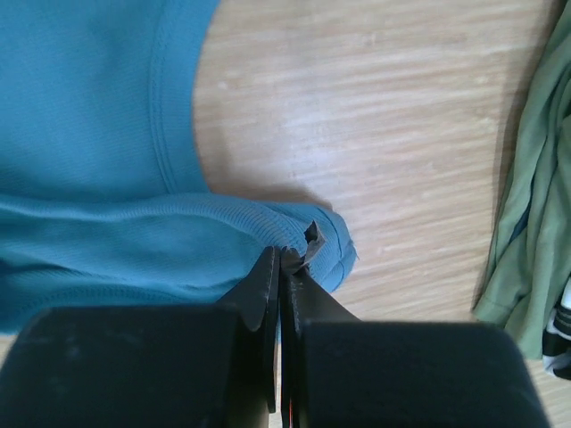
1. Under 4 in from the camera, the spot at column 544, row 349?
1. Yes
2. No
2. No
2. What is the distance between the camera and the spot at column 506, row 305?
1. 10 in
2. 5 in
1. 10 in
3. In this picture, how far from the camera is the spot at column 180, row 154?
1. 19 in
2. 7 in
3. 11 in
2. 7 in
4. distance camera the spot at column 532, row 176
1. 8 in
2. 4 in
1. 8 in
5. Out of the spot at column 93, row 45 and the spot at column 393, row 304, which is closer in?
1. the spot at column 93, row 45
2. the spot at column 393, row 304
1. the spot at column 93, row 45
